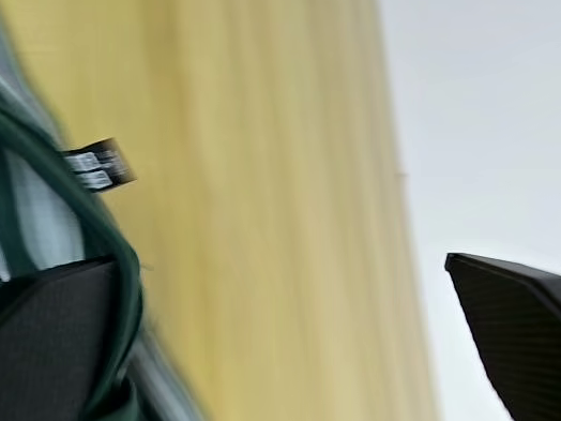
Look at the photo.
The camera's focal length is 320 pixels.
Which one is deeper in the image, the spot at column 111, row 289 or the spot at column 152, row 247? Use a full sentence.
Out of the spot at column 152, row 247 and the spot at column 111, row 289, the one further from the camera is the spot at column 152, row 247.
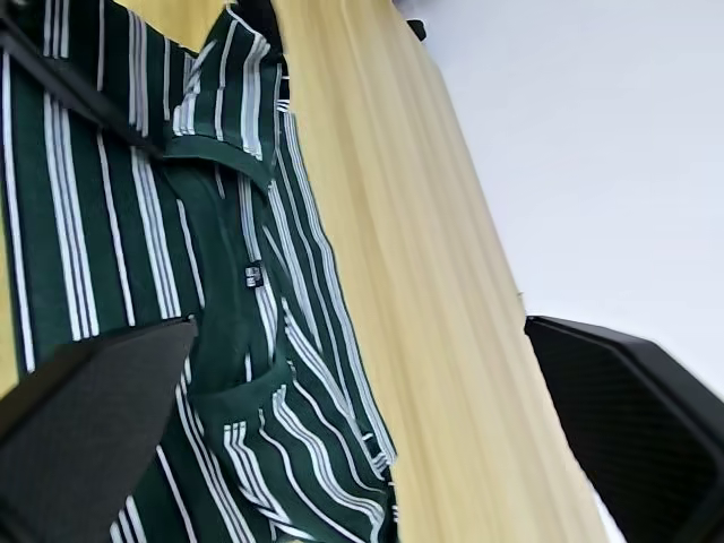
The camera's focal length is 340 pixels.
Which one is deeper in the image, the spot at column 204, row 525 or the spot at column 539, row 299? Use a full sentence.
Out of the spot at column 539, row 299 and the spot at column 204, row 525, the one further from the camera is the spot at column 539, row 299.
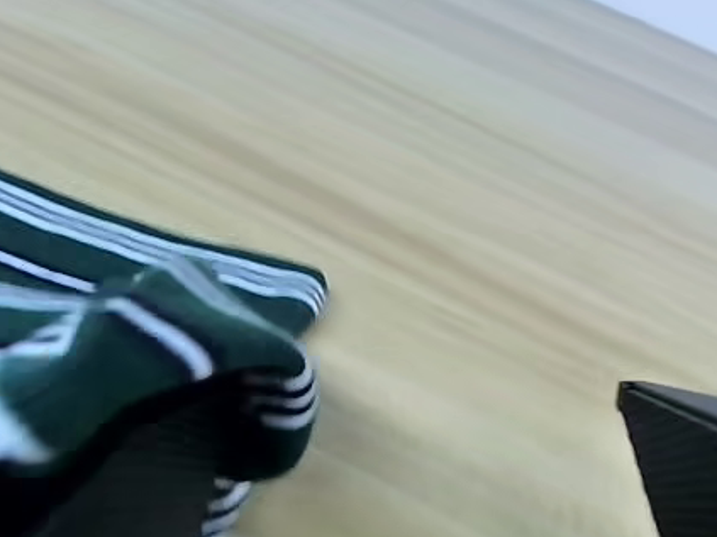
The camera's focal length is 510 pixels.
Which one is deeper in the image, the spot at column 522, row 288 or the spot at column 655, row 393? Use a full sentence.
Out of the spot at column 655, row 393 and the spot at column 522, row 288, the one further from the camera is the spot at column 522, row 288.
